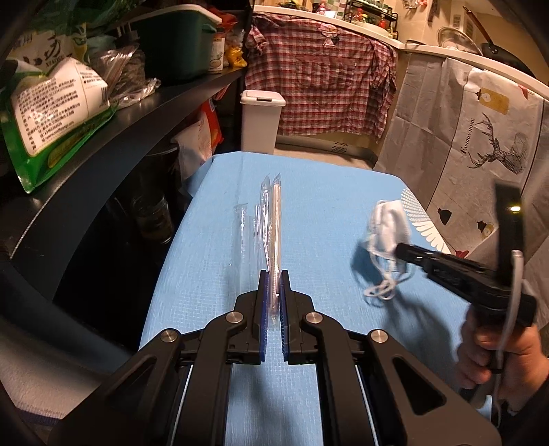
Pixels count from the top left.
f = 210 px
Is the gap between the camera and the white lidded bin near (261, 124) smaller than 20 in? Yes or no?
No
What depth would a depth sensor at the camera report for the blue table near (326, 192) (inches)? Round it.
15 in
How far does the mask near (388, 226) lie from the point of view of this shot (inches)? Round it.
9 in
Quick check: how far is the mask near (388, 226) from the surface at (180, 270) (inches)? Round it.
10 in
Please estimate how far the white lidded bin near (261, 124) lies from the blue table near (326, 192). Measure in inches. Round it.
25 in
